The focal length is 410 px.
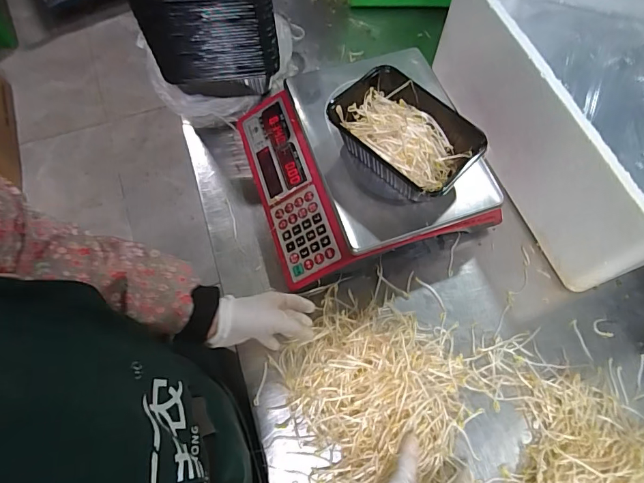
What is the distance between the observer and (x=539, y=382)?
531 mm

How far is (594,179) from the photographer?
1.577ft

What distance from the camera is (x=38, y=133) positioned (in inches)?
67.57

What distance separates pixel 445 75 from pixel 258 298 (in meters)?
0.54

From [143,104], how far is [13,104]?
0.48 metres

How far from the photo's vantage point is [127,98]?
176.5 cm

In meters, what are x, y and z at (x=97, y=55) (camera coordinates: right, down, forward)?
(-0.933, -0.780, 1.823)

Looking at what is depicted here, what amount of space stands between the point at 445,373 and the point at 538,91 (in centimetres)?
39.2

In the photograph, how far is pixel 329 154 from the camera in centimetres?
57.3

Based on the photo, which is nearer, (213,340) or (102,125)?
(213,340)

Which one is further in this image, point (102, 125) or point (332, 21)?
point (102, 125)

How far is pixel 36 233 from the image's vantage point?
1.224 ft

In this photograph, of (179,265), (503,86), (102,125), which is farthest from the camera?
(102,125)

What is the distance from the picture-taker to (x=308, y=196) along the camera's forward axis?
584 mm

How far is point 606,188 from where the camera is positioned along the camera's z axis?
0.47 metres

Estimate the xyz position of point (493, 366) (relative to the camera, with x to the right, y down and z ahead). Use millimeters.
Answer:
(234, 170, 547)

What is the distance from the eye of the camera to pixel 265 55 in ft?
2.10

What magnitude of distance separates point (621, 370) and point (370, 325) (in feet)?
1.17

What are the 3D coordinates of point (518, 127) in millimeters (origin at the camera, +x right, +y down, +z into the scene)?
(290, -167, 588)

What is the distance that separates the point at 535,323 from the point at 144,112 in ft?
5.50

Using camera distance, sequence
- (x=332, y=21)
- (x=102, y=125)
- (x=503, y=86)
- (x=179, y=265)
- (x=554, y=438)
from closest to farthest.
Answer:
(x=179, y=265) < (x=554, y=438) < (x=503, y=86) < (x=332, y=21) < (x=102, y=125)

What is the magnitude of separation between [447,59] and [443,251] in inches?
14.12

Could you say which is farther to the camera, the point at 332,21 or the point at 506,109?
the point at 332,21
